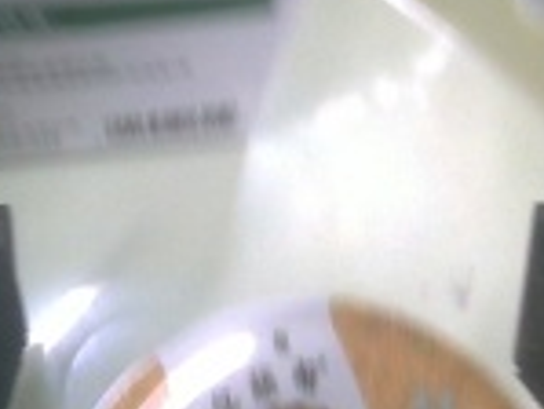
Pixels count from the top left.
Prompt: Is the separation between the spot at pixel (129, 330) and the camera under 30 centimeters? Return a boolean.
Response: True

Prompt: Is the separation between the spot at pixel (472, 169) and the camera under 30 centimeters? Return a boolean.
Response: True

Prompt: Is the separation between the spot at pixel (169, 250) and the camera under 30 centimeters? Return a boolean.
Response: True

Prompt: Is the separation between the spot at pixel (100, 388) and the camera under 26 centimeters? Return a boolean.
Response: True

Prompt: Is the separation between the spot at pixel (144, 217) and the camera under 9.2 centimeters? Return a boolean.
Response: False

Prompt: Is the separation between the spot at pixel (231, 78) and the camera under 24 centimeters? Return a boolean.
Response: True

